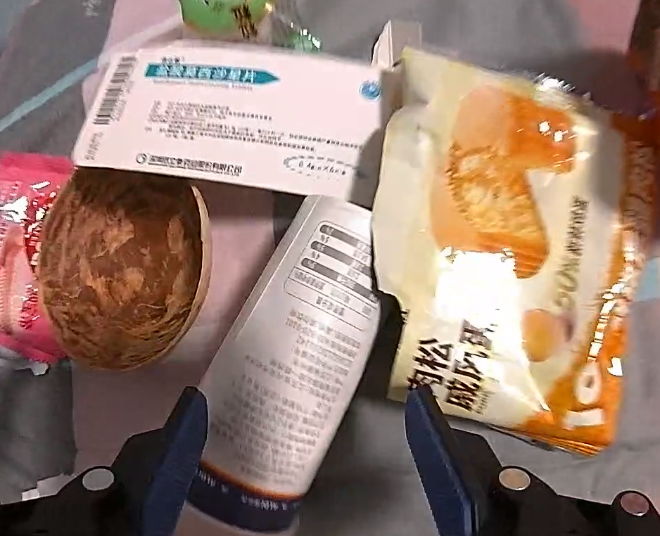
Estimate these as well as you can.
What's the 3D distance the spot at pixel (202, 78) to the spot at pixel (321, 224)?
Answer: 83 millimetres
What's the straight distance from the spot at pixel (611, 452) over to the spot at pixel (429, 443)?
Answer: 96 millimetres
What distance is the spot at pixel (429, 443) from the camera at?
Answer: 91 millimetres
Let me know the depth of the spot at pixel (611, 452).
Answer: 128 millimetres
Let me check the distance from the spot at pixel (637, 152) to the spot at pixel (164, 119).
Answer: 180 millimetres
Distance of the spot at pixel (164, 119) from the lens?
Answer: 156 millimetres
